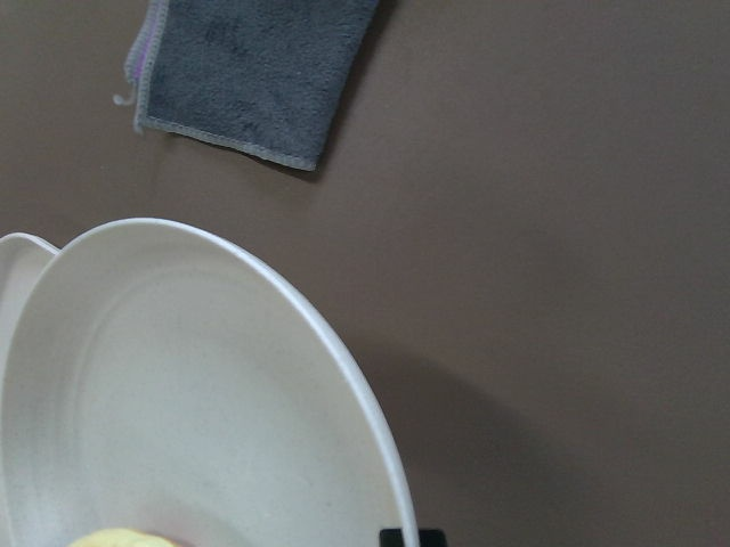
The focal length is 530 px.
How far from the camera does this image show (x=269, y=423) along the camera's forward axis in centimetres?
18.7

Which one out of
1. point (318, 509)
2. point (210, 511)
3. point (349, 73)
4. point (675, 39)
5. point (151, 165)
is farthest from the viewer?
point (151, 165)

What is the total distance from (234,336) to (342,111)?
141 millimetres

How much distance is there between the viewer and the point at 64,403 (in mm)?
234

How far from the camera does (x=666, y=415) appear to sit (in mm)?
229

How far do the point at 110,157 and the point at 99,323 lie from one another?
15.8 cm

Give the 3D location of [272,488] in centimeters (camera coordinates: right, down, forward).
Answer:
(-3.3, 7.7, 18.6)

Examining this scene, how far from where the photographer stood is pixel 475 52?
0.818ft

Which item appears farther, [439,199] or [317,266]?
[317,266]

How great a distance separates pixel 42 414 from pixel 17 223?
0.18 metres

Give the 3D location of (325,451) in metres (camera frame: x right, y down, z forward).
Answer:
(-0.014, 0.061, 0.178)

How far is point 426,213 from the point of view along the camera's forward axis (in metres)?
0.26

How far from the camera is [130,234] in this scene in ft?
0.61

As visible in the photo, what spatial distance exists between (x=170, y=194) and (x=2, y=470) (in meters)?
0.17

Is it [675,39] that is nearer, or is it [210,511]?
[210,511]

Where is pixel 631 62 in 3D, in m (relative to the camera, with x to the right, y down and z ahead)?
(0.115, -0.091, 0.228)

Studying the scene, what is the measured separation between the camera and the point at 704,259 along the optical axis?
0.22 m

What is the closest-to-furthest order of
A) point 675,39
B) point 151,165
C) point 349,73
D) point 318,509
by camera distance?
point 318,509 < point 675,39 < point 349,73 < point 151,165

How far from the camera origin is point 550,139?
0.24 metres

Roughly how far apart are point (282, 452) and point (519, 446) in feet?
0.40

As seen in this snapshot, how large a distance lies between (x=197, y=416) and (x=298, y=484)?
49mm

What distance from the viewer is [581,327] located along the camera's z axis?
238mm

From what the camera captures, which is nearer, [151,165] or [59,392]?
[59,392]
